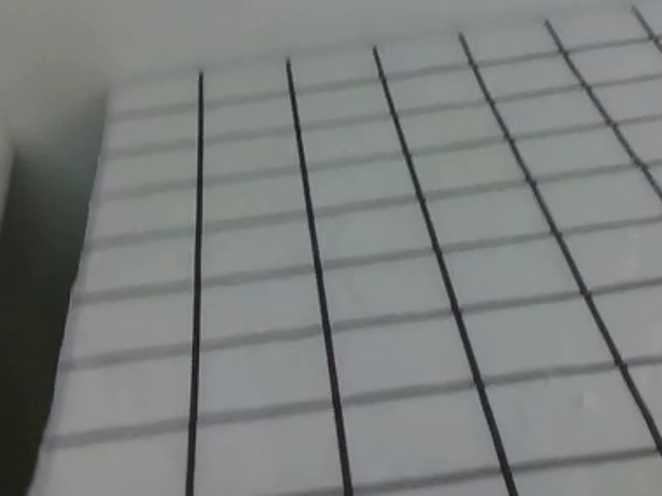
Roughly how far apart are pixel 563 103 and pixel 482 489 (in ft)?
0.862

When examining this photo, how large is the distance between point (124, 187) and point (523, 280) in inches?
8.32

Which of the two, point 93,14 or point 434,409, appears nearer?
point 434,409

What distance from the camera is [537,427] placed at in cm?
36.8

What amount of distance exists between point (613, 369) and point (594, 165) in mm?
140

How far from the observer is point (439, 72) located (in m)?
0.594

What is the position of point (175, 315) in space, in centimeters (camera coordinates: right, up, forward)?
(-6.5, -2.8, 44.1)

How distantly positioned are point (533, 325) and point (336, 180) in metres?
0.142

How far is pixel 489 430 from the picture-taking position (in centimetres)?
37.0

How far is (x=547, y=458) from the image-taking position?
14.00 inches

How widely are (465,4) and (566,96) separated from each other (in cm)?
8.3

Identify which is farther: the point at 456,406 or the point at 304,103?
the point at 304,103

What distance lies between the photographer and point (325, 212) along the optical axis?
1.609 feet

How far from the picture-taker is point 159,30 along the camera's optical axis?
0.573 m

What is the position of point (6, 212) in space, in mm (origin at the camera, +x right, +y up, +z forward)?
(-193, 22, 632)

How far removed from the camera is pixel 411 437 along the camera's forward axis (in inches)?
14.58

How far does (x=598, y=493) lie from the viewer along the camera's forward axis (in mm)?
342

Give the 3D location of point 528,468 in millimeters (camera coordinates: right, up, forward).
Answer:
(65, -73, 353)

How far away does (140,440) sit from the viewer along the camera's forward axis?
0.383m

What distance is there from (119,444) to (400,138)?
0.230 metres

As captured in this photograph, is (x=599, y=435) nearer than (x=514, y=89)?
Yes
